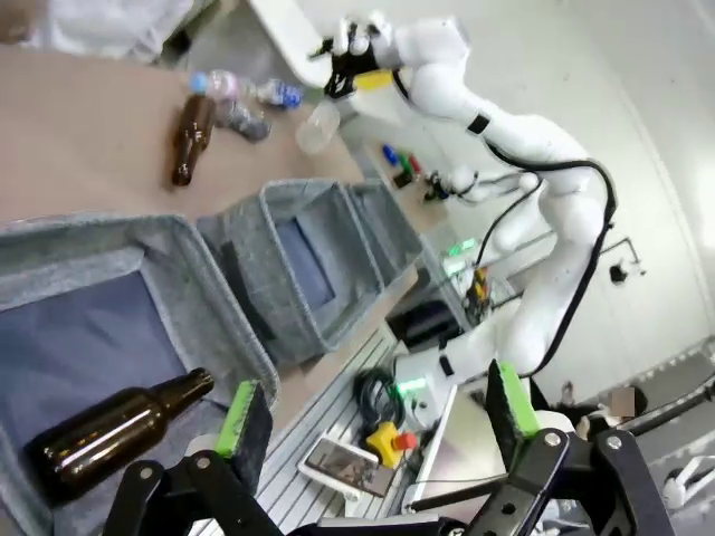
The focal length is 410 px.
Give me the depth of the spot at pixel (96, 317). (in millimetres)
Approximately 323 millimetres.
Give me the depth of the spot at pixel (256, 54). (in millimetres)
Approximately 1892 millimetres.
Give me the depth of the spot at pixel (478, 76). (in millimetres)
Approximately 2934 millimetres.
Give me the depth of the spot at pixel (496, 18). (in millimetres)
Approximately 2715 millimetres.
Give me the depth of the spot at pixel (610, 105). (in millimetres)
Approximately 2624 millimetres.
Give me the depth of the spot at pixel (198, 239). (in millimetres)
Approximately 392 millimetres.
